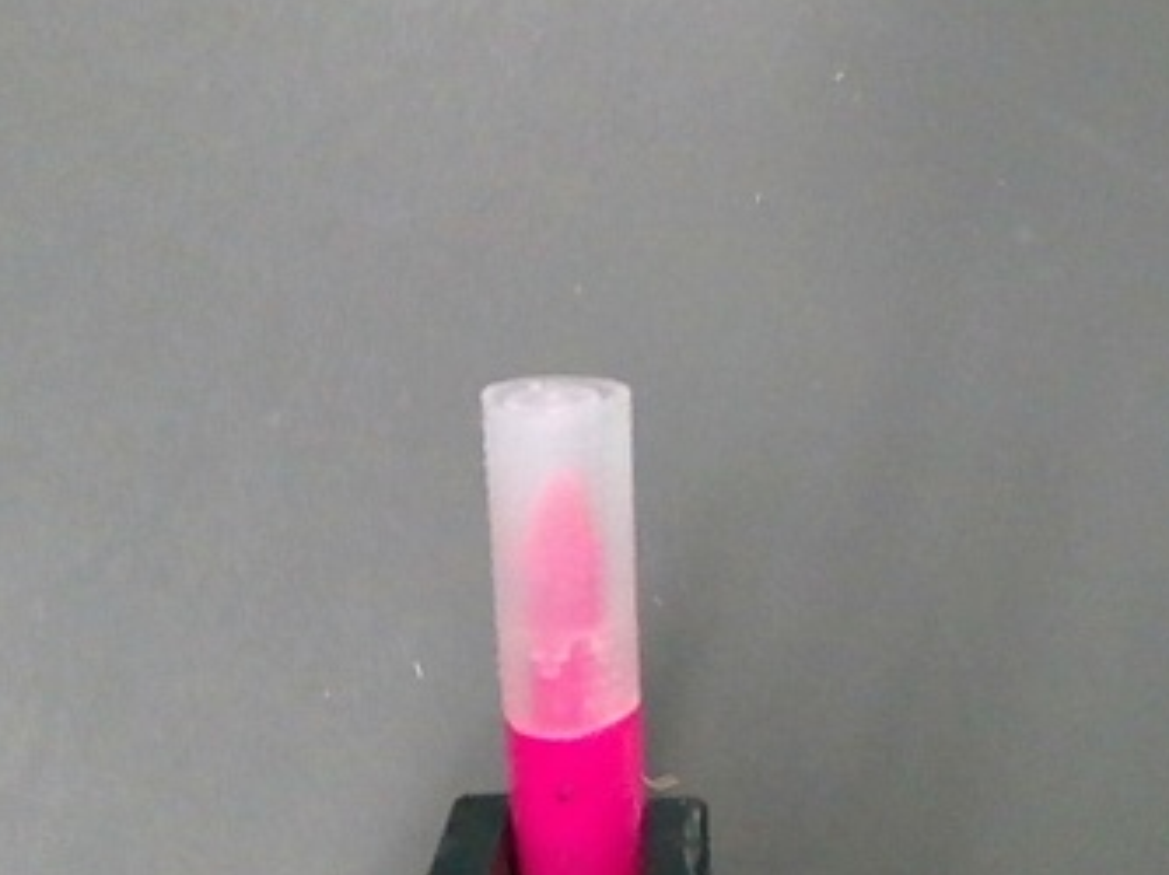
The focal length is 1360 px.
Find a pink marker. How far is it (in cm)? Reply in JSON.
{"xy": [561, 432], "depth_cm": 13.7}
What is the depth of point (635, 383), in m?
0.350
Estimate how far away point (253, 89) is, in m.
0.346
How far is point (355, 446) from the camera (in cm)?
32.5
